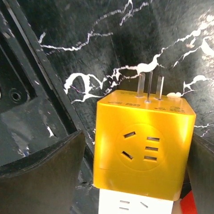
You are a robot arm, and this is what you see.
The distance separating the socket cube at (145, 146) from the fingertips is 3.3cm.
